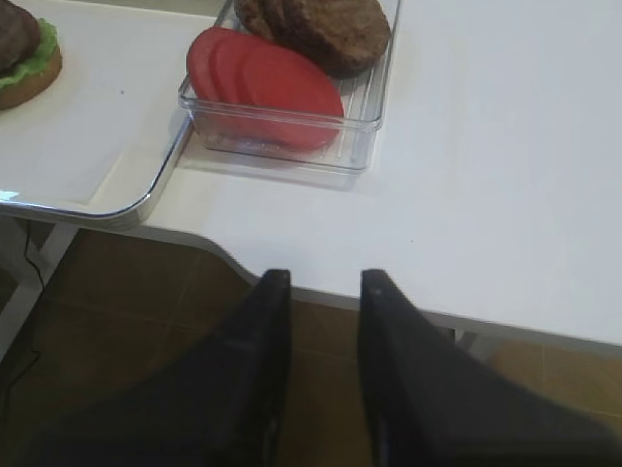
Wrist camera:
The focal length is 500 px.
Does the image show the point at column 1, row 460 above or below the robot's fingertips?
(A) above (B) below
B
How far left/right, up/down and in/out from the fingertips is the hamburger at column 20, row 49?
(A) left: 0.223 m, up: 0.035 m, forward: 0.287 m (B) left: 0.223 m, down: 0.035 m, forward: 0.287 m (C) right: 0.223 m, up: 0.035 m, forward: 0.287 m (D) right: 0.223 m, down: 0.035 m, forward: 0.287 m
A
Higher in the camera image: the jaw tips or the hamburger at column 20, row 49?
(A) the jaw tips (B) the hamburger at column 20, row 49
B
